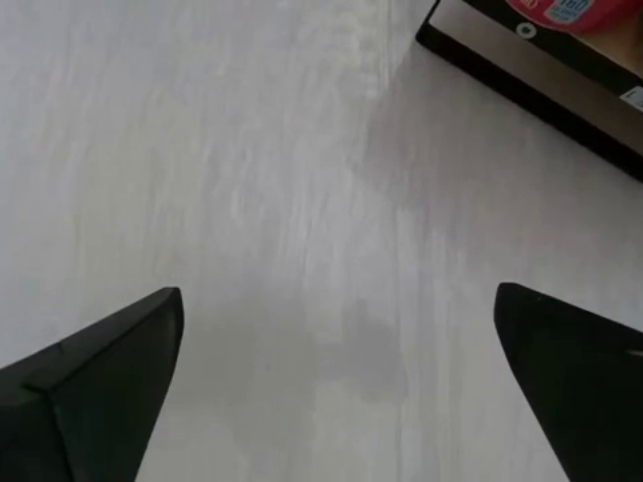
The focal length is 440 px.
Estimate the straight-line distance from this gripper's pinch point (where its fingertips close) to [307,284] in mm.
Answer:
69

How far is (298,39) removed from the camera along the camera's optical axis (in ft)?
0.640

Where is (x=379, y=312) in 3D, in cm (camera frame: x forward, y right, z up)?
(17.9, 2.4, -2.9)

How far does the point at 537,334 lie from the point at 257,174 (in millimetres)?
124

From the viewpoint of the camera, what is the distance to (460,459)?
17.4 cm

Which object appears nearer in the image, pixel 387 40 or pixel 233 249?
pixel 233 249

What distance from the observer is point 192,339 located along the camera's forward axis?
168 millimetres

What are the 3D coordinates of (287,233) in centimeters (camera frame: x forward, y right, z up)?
(18.0, -1.5, 0.3)

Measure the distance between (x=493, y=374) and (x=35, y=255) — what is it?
0.192 meters

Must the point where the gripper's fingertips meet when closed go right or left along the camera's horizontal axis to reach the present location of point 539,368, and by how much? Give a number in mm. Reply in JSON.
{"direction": "right", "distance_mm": 43}

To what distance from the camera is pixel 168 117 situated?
0.182 m

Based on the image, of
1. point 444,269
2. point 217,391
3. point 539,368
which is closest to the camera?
point 539,368

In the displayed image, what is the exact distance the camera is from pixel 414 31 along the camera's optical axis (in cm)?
20.3

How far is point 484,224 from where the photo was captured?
192mm

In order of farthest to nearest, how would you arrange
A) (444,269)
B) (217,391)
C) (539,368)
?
(444,269), (217,391), (539,368)

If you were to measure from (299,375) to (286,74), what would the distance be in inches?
5.11

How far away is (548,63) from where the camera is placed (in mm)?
189

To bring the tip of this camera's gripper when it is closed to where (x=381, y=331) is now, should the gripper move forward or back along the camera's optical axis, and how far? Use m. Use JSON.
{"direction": "forward", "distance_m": 0.069}

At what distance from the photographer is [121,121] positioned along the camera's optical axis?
17.9cm

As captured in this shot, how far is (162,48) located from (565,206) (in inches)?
7.59

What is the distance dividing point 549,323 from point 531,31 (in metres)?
0.122

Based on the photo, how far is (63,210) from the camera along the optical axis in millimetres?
170

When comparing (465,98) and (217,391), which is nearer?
(217,391)

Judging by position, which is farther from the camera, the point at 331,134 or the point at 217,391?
the point at 331,134

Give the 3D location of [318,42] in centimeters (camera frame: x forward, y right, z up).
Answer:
(19.6, -0.2, 9.1)

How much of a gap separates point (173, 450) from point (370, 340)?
0.286ft

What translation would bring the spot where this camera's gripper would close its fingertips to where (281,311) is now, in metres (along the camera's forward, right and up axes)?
(0.065, -0.020, -0.010)
